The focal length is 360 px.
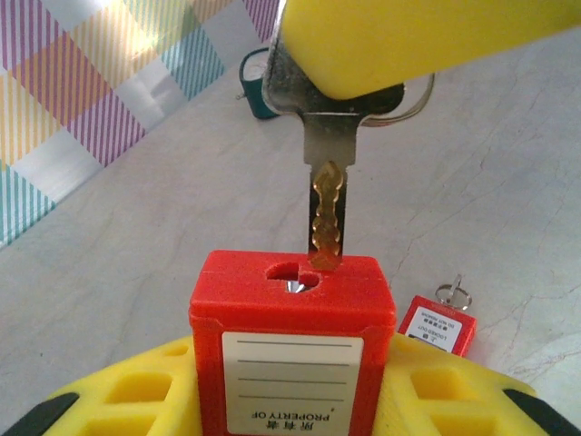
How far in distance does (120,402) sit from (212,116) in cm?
50.3

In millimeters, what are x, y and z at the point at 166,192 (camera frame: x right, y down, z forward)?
(-149, -34, 447)

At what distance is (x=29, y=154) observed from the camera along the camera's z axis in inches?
19.31

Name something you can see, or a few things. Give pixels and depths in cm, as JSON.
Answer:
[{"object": "red padlock", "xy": [290, 337], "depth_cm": 6.4}, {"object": "metal key", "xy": [329, 209], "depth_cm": 7.0}]

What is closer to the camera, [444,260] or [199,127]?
[444,260]

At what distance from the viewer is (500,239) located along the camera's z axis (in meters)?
0.256

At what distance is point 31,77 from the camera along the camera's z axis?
459mm

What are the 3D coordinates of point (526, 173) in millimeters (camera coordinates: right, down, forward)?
(193, -37, 282)

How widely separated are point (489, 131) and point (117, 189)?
45.7cm

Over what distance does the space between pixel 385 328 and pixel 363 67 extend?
0.044m

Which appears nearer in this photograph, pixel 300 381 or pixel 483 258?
pixel 300 381

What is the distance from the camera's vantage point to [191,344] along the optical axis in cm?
8.2

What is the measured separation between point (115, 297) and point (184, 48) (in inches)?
15.94

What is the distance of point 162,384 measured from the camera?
2.77 inches

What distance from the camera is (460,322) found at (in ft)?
0.697

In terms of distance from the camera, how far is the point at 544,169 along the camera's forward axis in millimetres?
279

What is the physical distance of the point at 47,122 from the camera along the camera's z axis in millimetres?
489

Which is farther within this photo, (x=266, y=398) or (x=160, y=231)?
(x=160, y=231)
